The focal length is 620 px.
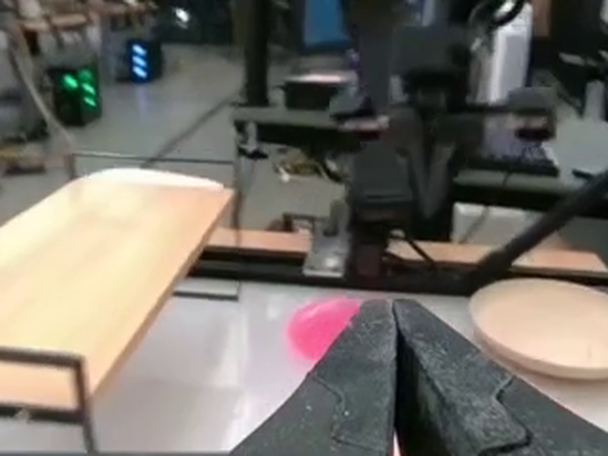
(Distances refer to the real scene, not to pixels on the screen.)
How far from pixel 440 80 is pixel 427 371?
0.42 m

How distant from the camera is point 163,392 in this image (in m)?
0.60

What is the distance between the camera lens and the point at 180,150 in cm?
348.5

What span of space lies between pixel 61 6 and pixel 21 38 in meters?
0.32

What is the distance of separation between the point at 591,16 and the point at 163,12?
2946 mm

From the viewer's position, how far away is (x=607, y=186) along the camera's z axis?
719mm

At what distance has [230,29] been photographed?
4.69 metres

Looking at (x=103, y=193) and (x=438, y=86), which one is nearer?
(x=438, y=86)

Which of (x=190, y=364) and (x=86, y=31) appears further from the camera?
(x=86, y=31)

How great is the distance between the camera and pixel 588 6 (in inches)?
129.85

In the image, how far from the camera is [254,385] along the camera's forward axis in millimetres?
609

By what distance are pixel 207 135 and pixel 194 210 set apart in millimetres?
3201

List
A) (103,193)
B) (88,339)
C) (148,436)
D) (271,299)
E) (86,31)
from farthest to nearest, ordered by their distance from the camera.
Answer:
(86,31) → (271,299) → (103,193) → (148,436) → (88,339)

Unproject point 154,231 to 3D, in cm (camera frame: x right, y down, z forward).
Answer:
(-14.2, 0.4, 59.2)

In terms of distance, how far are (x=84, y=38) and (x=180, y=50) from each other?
3.962 ft

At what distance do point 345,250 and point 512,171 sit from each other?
36.8 centimetres

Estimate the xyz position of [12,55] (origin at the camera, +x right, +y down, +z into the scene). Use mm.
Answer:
(-1646, -975, 3525)

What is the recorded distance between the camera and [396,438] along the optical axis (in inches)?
3.52

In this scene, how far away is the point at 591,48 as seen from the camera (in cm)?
337.7

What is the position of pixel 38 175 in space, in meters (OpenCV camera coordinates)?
(-1.436, -0.288, 3.394)

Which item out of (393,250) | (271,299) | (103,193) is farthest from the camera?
(393,250)

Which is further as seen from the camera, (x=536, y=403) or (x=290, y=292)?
(x=290, y=292)

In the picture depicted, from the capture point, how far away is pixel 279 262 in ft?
2.77
